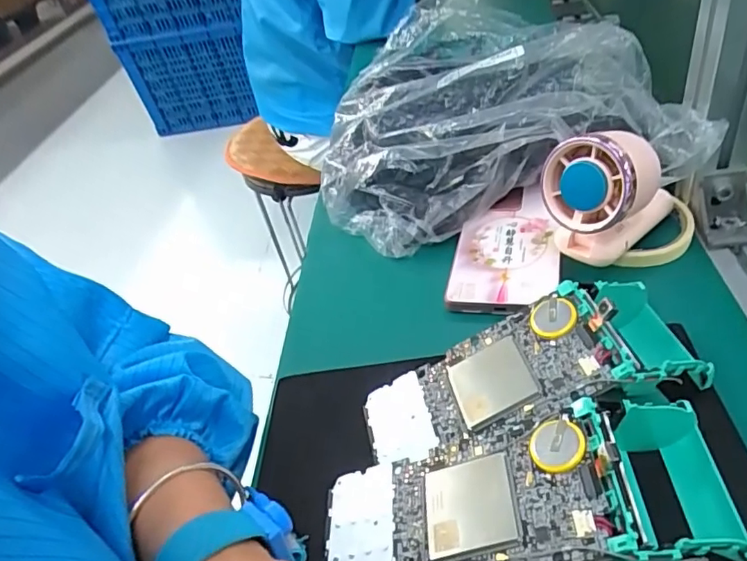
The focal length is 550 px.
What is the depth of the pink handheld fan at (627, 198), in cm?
36.1
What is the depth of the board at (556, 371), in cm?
28.8
